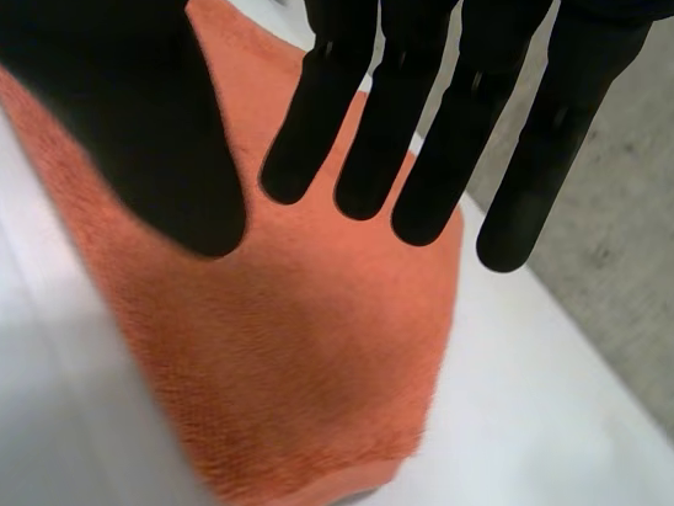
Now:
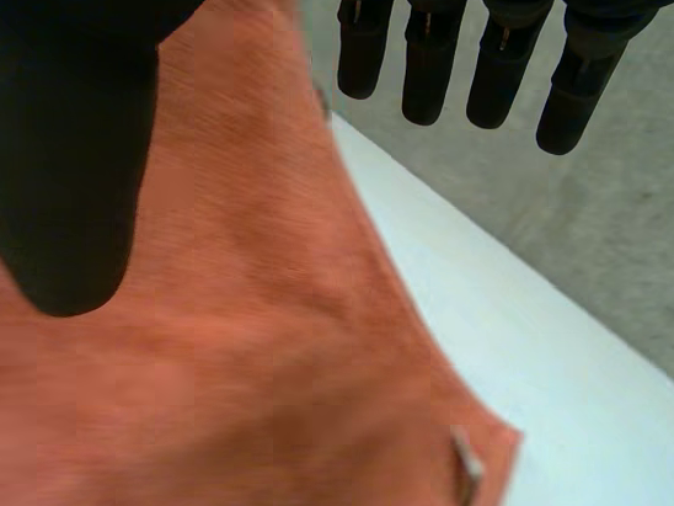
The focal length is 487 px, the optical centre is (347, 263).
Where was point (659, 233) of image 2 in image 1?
[597, 175]
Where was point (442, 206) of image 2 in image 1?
hidden
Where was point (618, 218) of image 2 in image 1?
hidden
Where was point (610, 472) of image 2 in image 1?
[496, 362]
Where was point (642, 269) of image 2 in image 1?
[572, 209]
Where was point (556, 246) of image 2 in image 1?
[495, 174]
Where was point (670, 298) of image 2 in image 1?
[591, 243]
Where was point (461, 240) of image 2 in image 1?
hidden
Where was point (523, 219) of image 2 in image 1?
hidden
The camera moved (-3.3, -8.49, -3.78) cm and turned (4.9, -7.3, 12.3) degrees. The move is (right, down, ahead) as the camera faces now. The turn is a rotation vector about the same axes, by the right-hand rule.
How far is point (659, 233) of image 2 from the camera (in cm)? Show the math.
In image 1: (597, 175)
Lens distortion: small
Corrected for the turn = (597, 175) rotated by (-4.9, 7.3, -12.3) degrees = (653, 151)
Parallax in y = 151 - 233 = -82 px
Pixels from centre = 151 - 263 = -112 px
Depth = (focal length * move down - pixels from centre * move ahead) / parallax = (487 * (-8.49) - (-112) * (-3.78)) / (-82) = (-4134.63 - 423.36) / (-82) = -4557.99 / (-82) = 55.6 cm
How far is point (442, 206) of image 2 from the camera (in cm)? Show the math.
In image 1: hidden, so can't triangulate
Depth by eye ~ 69.1 cm
